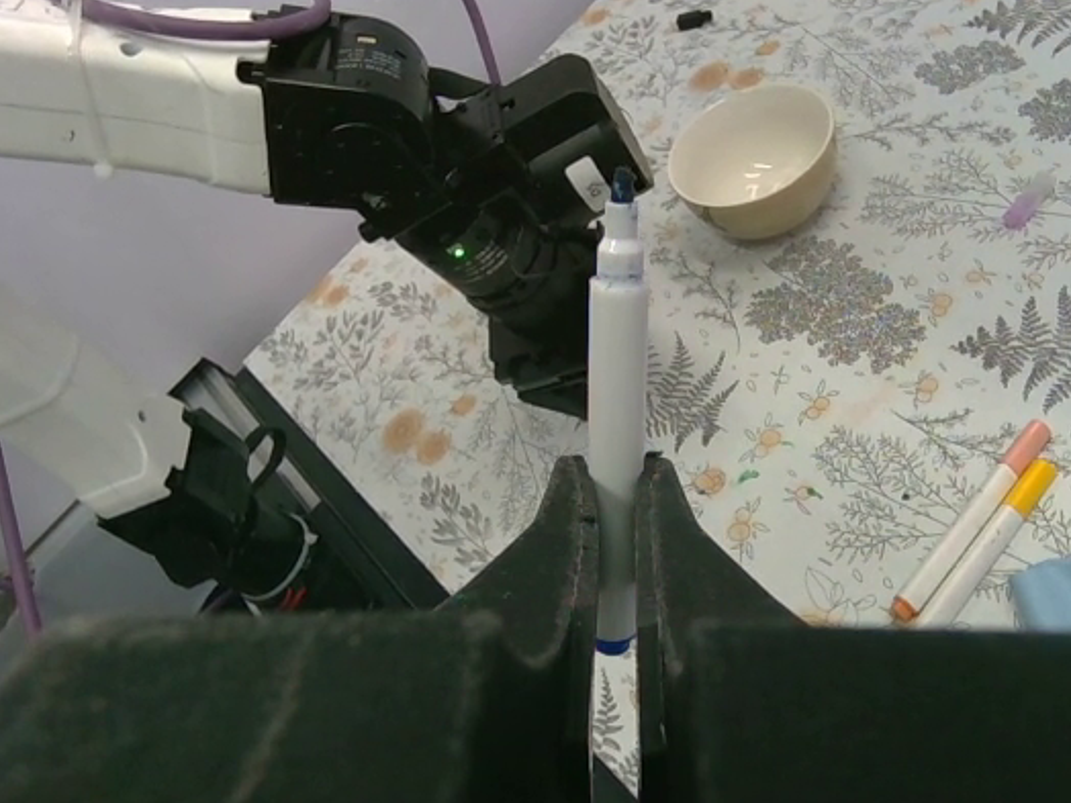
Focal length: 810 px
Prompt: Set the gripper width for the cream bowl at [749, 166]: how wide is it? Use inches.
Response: 4.6 inches wide.

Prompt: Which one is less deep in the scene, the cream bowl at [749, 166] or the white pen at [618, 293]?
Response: The white pen is closer.

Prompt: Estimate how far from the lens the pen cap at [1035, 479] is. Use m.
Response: Close to 0.390 metres.

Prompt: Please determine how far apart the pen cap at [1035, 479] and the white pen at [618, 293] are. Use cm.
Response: Approximately 34.3 centimetres.

